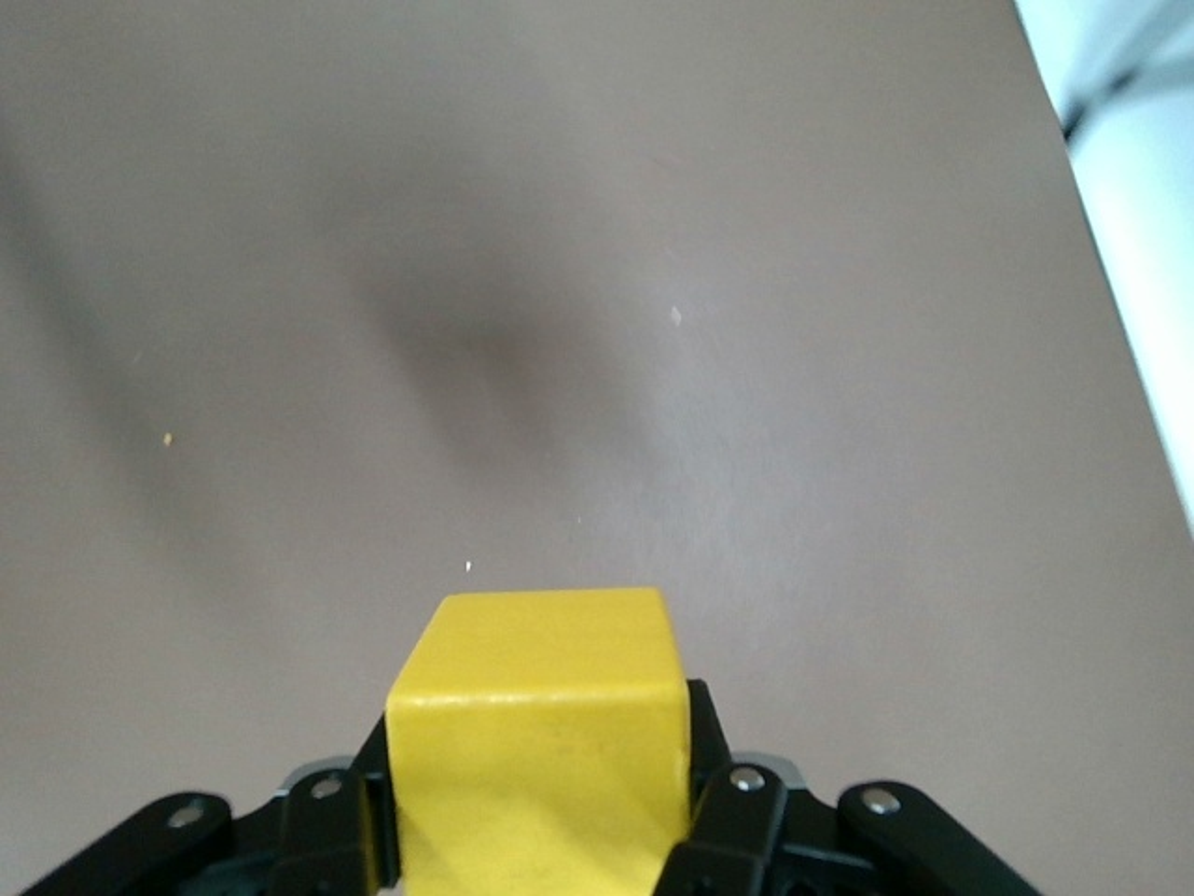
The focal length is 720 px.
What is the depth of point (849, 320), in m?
0.366
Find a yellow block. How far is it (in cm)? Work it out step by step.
Position in the image: (536, 708)
Edges: (391, 750), (688, 740)
Span in pixels = sqrt((688 - 391)**2 + (750 - 740)**2) = 297 px
Actual span ~ 5.1 cm
Distance from the camera = focal length * actual span / span in pixels = 720 * 5.1 / 297 = 12.4 cm
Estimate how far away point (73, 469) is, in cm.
37.5
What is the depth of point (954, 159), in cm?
35.6
